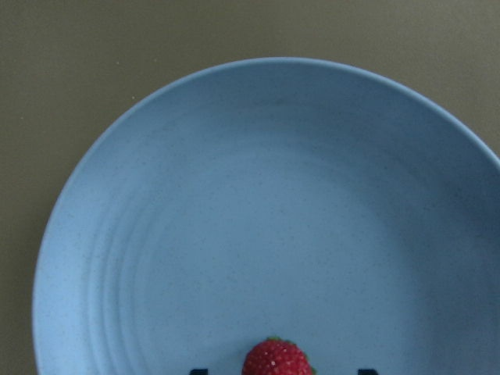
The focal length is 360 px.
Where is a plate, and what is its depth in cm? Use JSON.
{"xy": [298, 199], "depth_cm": 17.9}
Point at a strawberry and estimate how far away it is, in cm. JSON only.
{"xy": [276, 355], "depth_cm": 16.4}
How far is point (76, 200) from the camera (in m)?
0.18
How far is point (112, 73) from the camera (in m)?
0.21
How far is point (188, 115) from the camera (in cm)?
17.5
